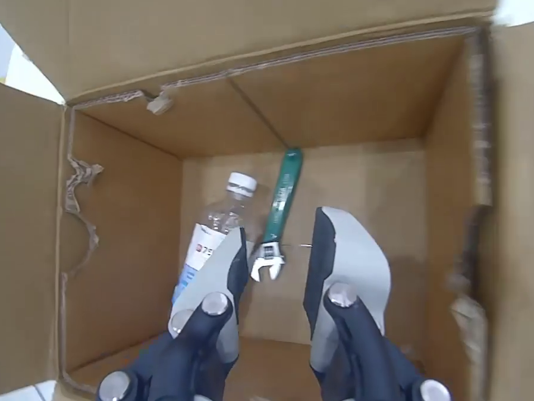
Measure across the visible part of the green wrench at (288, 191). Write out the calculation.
Actual span ≈ 13.4 cm
Edge pixels: (267, 266), (300, 150)
Span in pixels = √((300 - 267)² + (266 - 150)²) = 121 px
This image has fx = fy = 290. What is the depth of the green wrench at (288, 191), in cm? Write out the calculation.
Distance = focal length × actual span / span in pixels = 290 × 13.4 / 121 = 32.1 cm
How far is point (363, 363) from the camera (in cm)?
6.9
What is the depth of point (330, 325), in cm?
8.3
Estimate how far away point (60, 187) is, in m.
0.223
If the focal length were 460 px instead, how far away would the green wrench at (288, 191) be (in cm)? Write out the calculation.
Distance = focal length × actual span / span in pixels = 460 × 13.4 / 121 = 50.9 cm
